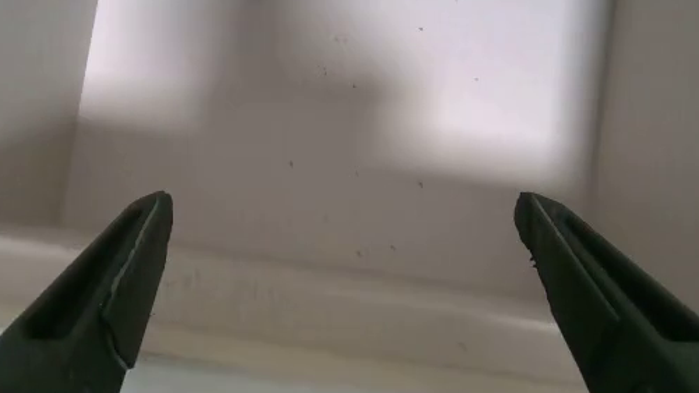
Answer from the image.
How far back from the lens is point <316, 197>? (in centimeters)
28.7

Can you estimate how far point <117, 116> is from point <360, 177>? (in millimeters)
157

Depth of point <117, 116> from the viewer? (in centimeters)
27.6

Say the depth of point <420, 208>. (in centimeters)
29.1

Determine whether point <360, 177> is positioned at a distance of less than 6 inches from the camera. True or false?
false

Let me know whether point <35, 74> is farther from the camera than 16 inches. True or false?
false

